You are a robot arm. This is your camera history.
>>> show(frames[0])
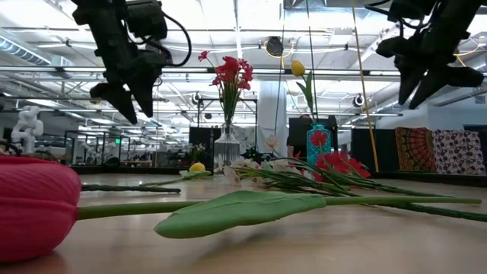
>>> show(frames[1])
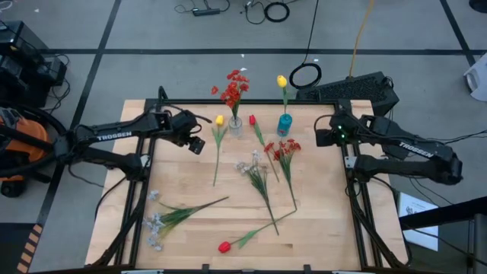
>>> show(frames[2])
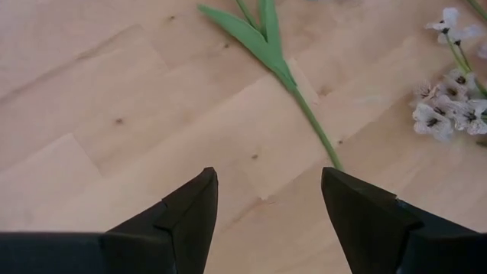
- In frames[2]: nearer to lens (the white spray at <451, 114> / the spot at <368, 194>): the spot at <368, 194>
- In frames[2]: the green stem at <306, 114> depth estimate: 23 cm
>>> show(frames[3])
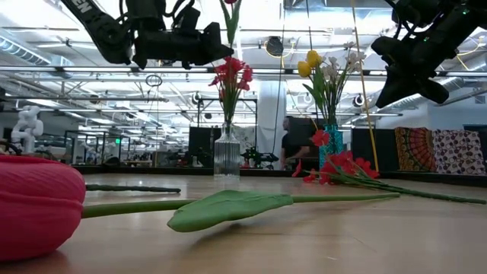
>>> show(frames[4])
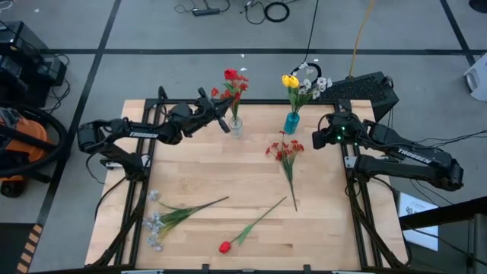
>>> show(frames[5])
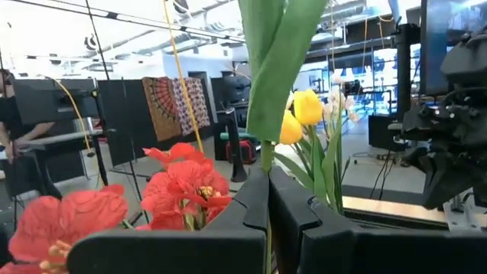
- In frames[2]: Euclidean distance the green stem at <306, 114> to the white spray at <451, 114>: 13 cm
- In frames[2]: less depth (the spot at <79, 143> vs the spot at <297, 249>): the spot at <79, 143>
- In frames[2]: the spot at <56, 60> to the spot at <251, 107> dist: 16 cm
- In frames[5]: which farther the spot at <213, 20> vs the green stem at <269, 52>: the spot at <213, 20>
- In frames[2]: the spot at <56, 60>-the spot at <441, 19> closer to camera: the spot at <56, 60>
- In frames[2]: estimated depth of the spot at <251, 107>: 22 cm
